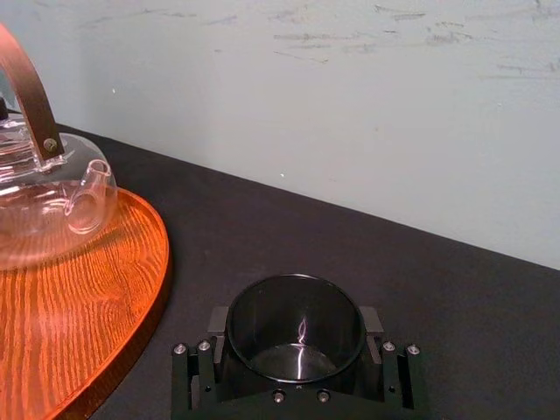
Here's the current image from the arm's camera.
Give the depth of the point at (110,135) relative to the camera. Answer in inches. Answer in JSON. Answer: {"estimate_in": 22.1}
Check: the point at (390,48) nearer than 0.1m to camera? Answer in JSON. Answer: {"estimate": false}
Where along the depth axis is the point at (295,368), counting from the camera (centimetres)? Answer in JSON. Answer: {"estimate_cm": 19.1}
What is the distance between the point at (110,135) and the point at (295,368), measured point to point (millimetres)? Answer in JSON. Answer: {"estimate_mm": 518}
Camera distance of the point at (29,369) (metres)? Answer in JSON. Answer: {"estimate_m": 0.205}
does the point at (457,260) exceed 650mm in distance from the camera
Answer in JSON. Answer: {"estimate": false}
